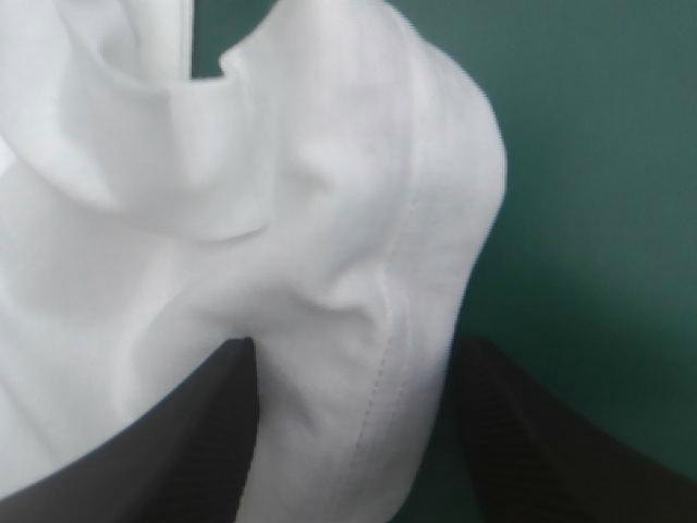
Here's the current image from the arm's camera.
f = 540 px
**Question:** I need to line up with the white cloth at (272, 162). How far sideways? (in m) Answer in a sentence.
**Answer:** It comes to 0.018 metres left.

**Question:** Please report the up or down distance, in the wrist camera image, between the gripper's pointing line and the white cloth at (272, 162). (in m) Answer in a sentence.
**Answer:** That's 0.047 metres up, gripper frame.

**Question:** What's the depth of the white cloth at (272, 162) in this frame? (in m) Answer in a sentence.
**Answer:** Its depth is about 0.119 metres.

